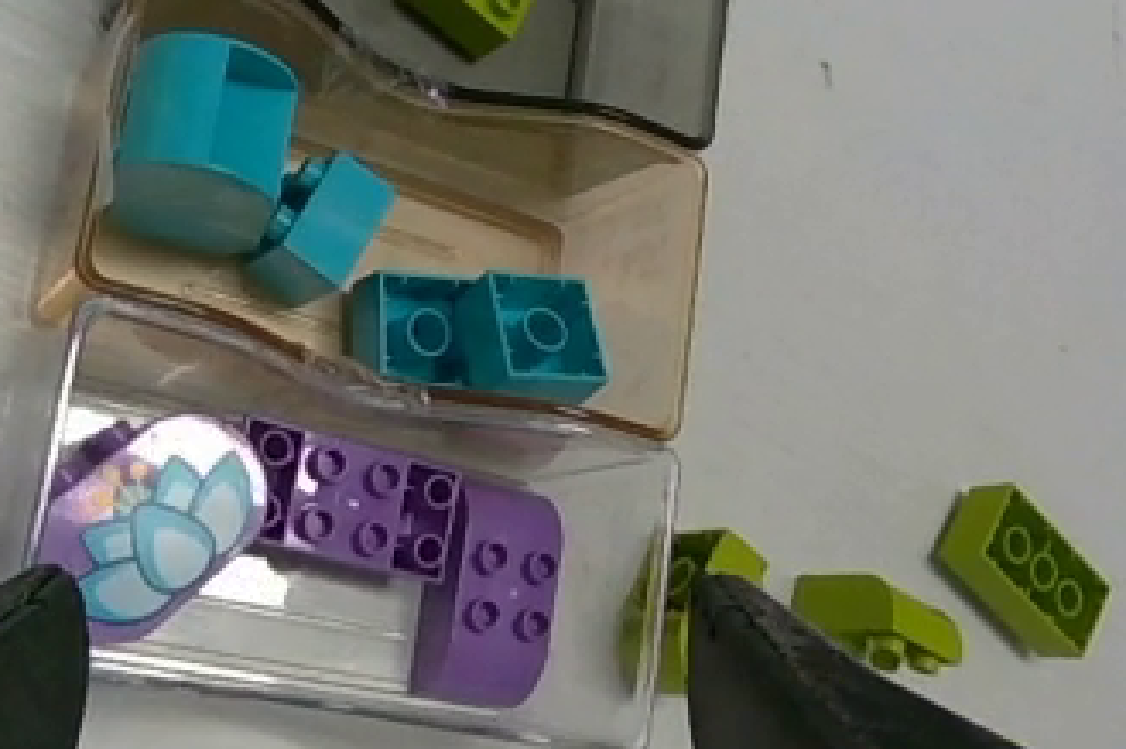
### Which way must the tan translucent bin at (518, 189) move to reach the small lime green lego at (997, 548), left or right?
right

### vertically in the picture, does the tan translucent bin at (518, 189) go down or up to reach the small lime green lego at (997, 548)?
down

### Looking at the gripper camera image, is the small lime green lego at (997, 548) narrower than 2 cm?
no

